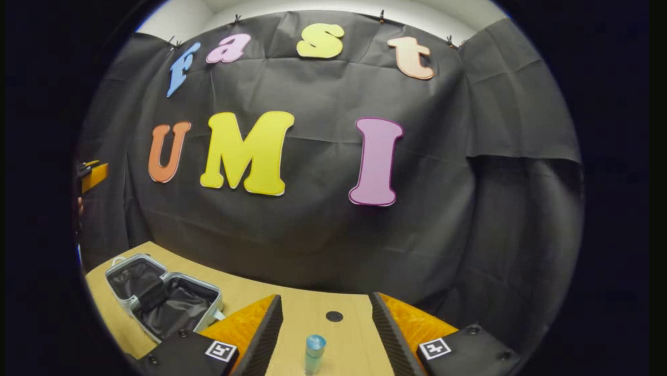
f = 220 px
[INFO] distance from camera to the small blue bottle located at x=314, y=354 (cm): 28
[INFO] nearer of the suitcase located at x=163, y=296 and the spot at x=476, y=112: suitcase located at x=163, y=296
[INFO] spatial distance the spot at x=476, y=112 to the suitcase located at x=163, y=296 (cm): 142
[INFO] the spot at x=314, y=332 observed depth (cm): 49
